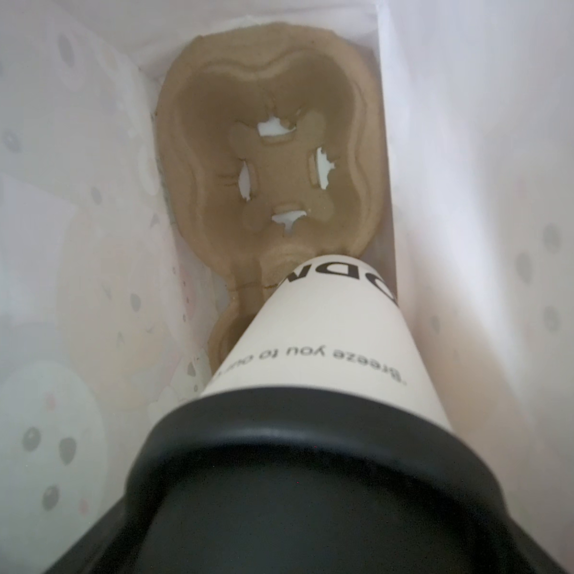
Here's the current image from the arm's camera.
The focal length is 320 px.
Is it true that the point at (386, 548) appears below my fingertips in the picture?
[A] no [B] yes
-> B
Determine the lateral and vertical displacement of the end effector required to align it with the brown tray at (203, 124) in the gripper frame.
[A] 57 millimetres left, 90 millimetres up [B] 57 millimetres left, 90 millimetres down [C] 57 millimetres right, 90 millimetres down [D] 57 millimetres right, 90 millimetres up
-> A
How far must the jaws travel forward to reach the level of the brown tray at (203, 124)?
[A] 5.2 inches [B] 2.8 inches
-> A
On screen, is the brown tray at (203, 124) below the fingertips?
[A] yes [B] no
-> B
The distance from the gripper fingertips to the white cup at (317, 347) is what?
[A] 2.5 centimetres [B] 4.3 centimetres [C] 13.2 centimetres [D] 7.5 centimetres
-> B
